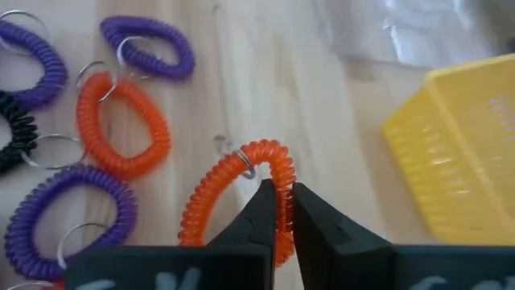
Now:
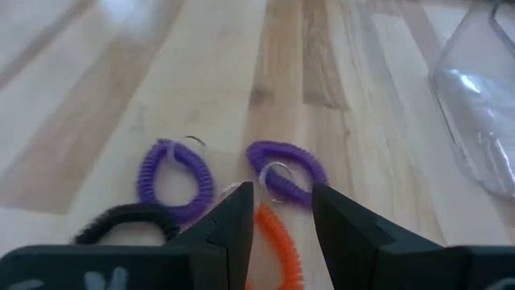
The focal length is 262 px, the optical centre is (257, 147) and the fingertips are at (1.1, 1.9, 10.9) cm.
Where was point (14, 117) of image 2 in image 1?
out of view
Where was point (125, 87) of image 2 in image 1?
out of view
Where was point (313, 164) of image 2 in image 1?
[178, 39]
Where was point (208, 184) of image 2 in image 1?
[55, 65]
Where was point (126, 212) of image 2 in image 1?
out of view
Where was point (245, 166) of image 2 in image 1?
[101, 45]
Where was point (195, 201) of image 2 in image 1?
[42, 83]
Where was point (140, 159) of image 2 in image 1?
out of view
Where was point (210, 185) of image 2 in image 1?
[59, 66]
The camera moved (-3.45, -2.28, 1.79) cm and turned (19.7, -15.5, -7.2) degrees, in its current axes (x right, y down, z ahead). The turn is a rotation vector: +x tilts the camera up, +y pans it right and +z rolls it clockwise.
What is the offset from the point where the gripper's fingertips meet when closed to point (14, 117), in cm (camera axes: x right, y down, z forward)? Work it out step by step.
Same point in image 1: out of view, so can't triangulate
Depth by eye ≈ 17.6 cm
Right of the camera ≈ -16.5 cm
Down from the camera ≈ -2.0 cm
Offset = (right, down, depth) - fingertips = (-16.5, -2.0, 17.6) - (1.1, 1.9, 10.9) = (-17.6, -3.9, 6.7) cm
If I closed now, would that point be between the fingertips? no
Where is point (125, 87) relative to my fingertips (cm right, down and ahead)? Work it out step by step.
Same point in image 1: out of view, so can't triangulate
Depth by eye ≈ 20.4 cm
Right of the camera = (x - centre x) · depth / focal length = (125 - 257) · 20.4 / 262 = -10.3 cm
Down from the camera = (y - centre y) · depth / focal length = (87 - 147) · 20.4 / 262 = -4.7 cm
Offset = (right, down, depth) - fingertips = (-10.3, -4.7, 20.4) - (1.1, 1.9, 10.9) = (-11.4, -6.6, 9.5) cm
If I closed now, would that point be between the fingertips? no
